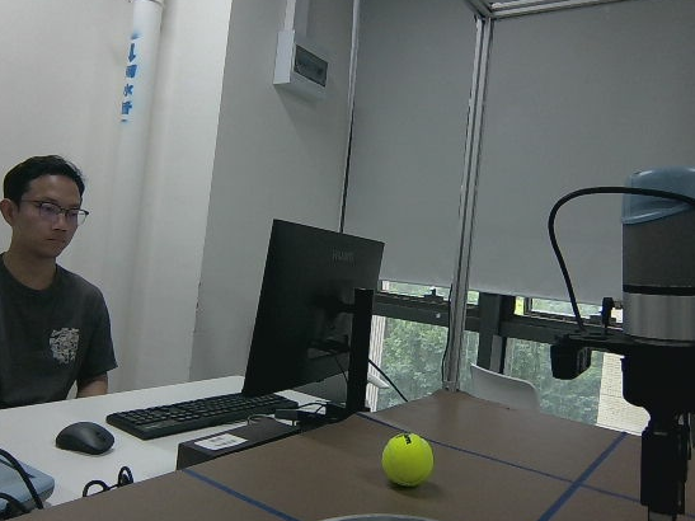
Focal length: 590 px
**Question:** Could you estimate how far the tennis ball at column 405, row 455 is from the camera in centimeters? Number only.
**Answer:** 76.4

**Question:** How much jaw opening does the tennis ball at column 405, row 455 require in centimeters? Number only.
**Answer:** 6.6

